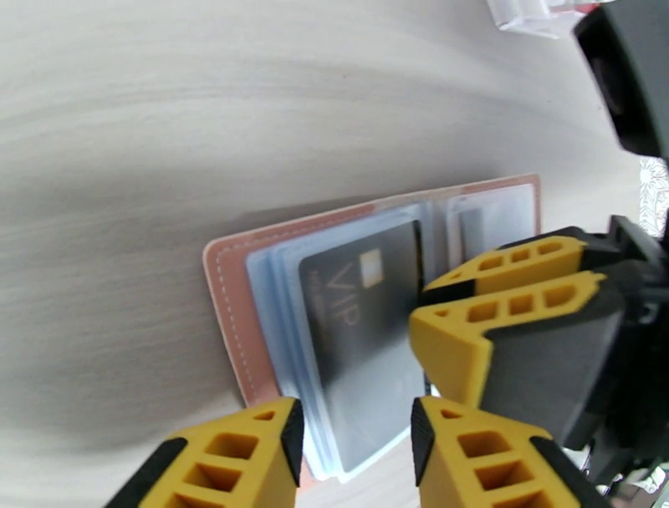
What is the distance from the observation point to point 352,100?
113mm

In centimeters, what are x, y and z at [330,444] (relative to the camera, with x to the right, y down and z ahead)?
(-0.5, 7.0, 11.1)

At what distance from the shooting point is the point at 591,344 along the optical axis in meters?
0.068

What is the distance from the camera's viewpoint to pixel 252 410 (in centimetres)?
7.8

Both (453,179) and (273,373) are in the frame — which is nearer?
(273,373)

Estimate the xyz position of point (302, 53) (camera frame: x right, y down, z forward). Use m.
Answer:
(-0.014, -0.063, 0.101)

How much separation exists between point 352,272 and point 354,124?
50 mm

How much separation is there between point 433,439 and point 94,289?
9.4 cm

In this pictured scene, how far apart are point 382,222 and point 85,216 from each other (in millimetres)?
90

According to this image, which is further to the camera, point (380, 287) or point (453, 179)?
point (453, 179)

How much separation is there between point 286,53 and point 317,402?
0.112 m

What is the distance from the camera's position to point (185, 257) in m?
0.090

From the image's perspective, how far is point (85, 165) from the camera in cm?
7.1

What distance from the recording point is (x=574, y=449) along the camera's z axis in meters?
0.081

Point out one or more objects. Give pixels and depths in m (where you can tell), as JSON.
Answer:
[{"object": "crinkly clear plastic pouch", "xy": [527, 13]}, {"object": "black credit card marked VIP", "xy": [360, 335], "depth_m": 0.112}]

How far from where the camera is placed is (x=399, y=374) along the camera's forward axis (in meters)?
0.125

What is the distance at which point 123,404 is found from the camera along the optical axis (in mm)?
81
